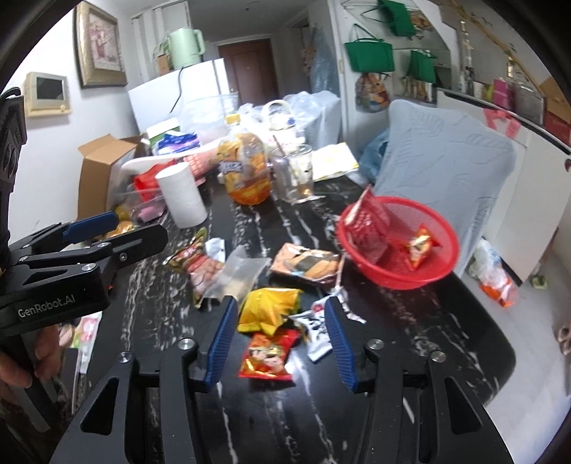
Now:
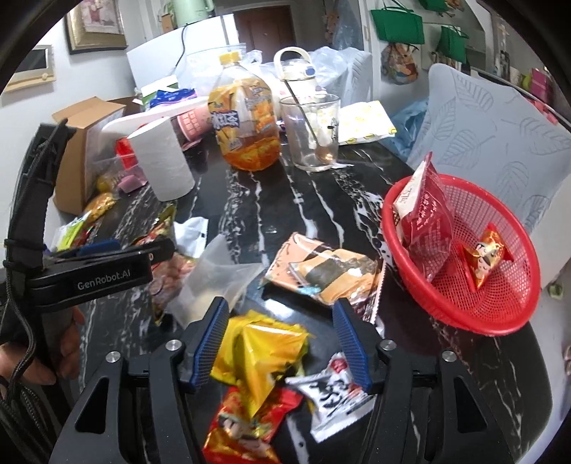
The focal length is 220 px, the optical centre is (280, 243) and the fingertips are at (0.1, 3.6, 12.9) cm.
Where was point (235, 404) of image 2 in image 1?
[259, 341]
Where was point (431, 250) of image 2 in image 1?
[373, 245]
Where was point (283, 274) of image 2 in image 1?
[281, 266]
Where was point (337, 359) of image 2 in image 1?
[317, 305]
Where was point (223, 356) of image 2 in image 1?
[251, 309]
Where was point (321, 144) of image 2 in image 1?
[300, 182]
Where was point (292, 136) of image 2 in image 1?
[279, 176]
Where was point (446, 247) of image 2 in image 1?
[383, 242]
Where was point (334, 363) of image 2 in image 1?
[315, 307]
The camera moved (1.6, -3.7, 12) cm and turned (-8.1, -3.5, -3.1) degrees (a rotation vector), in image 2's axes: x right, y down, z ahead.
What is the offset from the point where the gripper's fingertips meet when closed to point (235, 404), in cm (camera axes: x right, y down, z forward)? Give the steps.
Match in image 1: (259, 341)
Lens distortion: too large to triangulate
Depth ≈ 11.9 cm
Right of the camera ≈ -3.1 cm
Down from the camera ≈ 11.0 cm
From the fingertips = (right, down, depth) - fingertips = (-3.1, 11.0, 11.9) - (0.1, 3.6, 12.9) = (-3.2, 7.4, -1.0) cm
Between the fingers? no
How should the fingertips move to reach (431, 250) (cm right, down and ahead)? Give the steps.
Match in image 1: (373, 245)
Lens distortion: too large to triangulate
Depth ≈ 15.8 cm
Right of the camera ≈ 13.0 cm
Down from the camera ≈ 0.6 cm
From the fingertips = (right, down, depth) - fingertips = (13.0, 0.6, 15.8) - (0.1, 3.6, 12.9) = (12.9, -3.0, 2.9) cm
Between the fingers? no
